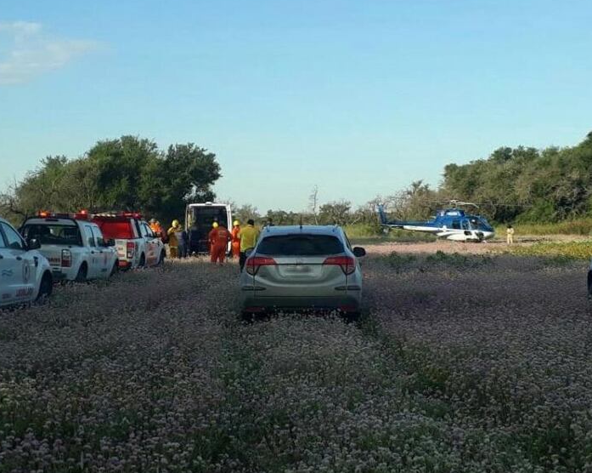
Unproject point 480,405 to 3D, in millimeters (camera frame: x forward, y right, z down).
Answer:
(8083, 1633, 1494)

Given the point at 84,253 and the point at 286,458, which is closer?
the point at 286,458

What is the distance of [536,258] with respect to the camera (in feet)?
104

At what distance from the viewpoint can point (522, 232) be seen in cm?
7410

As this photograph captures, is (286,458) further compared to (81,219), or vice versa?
(81,219)

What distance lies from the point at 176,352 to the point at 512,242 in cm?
4753

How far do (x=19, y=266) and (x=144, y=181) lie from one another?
5512cm

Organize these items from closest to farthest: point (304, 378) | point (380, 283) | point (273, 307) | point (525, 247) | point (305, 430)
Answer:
1. point (305, 430)
2. point (304, 378)
3. point (273, 307)
4. point (380, 283)
5. point (525, 247)

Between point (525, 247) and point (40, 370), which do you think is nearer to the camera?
point (40, 370)

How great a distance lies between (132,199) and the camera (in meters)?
70.0

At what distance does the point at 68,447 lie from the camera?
20.9 feet

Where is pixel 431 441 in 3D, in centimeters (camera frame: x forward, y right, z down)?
(609, 91, 136)

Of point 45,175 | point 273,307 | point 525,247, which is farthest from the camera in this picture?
point 45,175

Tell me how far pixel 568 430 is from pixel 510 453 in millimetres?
848

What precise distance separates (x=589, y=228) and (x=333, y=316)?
198 ft

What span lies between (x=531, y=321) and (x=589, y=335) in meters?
1.64

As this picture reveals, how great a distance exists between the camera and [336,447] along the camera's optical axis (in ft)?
20.0

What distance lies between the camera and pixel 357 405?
743 cm

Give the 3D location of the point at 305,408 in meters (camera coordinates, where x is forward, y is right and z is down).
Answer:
(7.25, 0.07, 1.37)

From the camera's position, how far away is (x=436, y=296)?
56.1 feet

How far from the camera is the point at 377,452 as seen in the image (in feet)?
19.8

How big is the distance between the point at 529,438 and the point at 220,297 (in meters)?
9.96

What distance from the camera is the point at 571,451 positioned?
6402 mm
